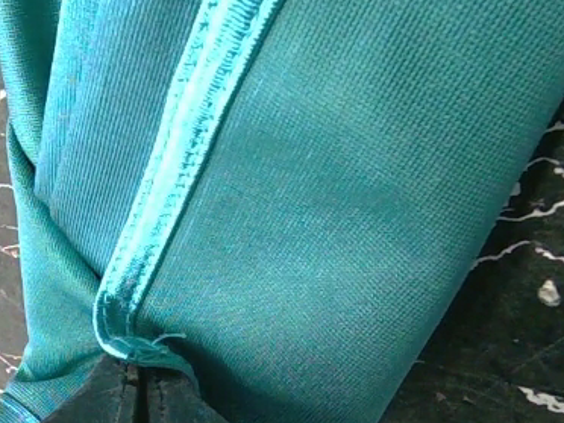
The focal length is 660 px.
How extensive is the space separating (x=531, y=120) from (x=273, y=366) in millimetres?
53

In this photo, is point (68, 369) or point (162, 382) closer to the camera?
point (162, 382)

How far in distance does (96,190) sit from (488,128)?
0.066 meters

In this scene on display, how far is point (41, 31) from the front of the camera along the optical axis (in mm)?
122

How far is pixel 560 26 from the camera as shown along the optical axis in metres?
0.087

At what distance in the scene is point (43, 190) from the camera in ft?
0.408

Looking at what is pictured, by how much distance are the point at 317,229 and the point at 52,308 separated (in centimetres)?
6.5

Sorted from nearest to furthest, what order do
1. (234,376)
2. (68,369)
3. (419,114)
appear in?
(419,114), (234,376), (68,369)

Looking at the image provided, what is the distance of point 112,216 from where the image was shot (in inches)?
4.67

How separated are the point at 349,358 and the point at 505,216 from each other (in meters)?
0.032

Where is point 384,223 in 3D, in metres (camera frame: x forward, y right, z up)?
(0.100, 0.014, -0.002)

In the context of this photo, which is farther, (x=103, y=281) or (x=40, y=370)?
(x=40, y=370)

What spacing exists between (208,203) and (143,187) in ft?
0.039

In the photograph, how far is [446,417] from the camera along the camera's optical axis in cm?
11.7

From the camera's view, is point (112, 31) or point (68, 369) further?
point (68, 369)

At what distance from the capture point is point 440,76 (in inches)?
3.59

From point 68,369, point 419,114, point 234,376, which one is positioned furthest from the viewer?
point 68,369

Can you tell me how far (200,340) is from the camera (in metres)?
0.114

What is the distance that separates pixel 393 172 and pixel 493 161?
1.3 cm

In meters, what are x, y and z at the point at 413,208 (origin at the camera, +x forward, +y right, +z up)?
(0.098, 0.018, 0.000)

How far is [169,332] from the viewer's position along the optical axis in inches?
4.52

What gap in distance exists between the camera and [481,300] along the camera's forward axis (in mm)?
108

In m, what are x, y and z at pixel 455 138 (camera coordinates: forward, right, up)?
(0.094, 0.022, 0.009)
